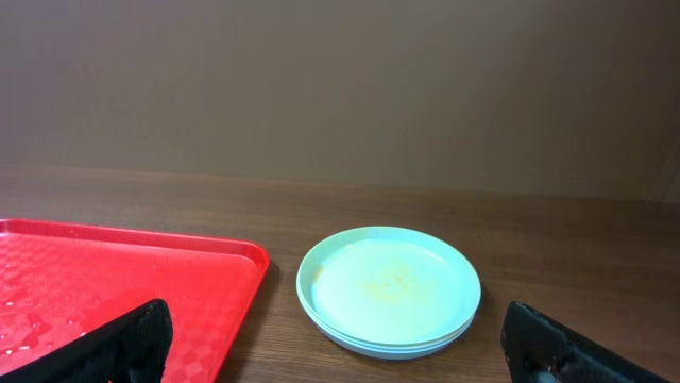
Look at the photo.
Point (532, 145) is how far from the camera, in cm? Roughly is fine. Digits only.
56
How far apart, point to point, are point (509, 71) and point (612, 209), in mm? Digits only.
292
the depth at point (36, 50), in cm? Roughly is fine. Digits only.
58
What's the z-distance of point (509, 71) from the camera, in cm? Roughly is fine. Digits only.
52
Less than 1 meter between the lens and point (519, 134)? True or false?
true
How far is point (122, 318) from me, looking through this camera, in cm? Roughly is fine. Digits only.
8
